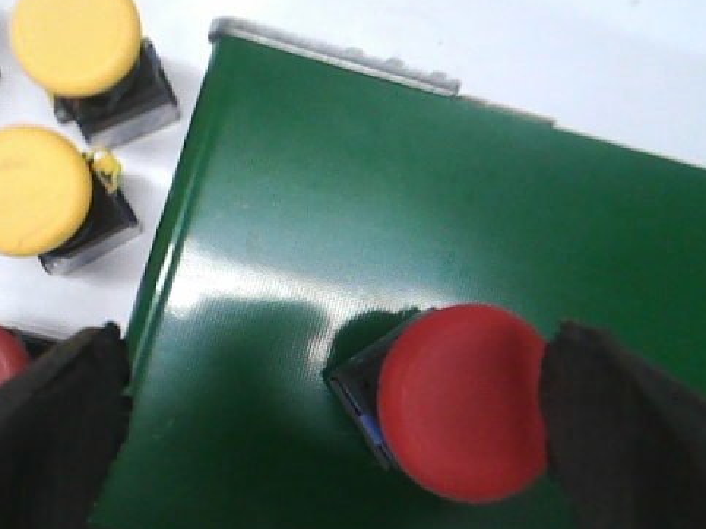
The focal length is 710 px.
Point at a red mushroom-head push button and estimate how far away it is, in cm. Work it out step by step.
Position in the image: (464, 402)
Opposite edges: (409, 320), (519, 490)
Apparent size = √((519 − 409)² + (490 − 320)²) = 202 px
Actual size ≈ 4.0 cm
Depth = focal length × actual size ÷ apparent size = 710 × 4.0 ÷ 202 = 14.1 cm
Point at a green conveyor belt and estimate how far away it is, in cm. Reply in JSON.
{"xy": [312, 227], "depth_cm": 21.9}
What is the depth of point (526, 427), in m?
0.15
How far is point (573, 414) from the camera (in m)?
0.11
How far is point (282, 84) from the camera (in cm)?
22.3
